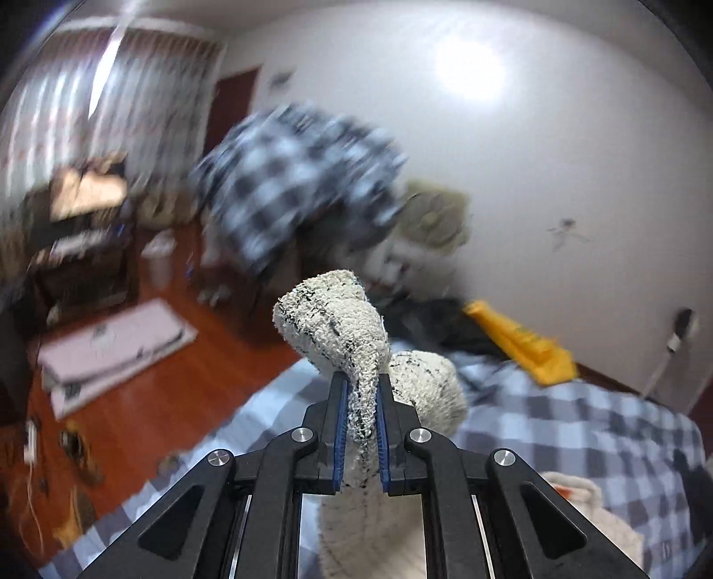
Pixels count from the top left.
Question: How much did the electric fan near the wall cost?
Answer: I can't tell the fan's price from a photo.

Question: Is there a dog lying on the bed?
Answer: No

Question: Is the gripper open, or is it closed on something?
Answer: Closed on a piece of fabric

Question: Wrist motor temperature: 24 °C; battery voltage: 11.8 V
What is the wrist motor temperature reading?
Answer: 24 °C

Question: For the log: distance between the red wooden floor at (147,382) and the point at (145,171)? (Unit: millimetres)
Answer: approx. 2941 mm

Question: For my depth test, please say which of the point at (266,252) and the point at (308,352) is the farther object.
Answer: the point at (266,252)

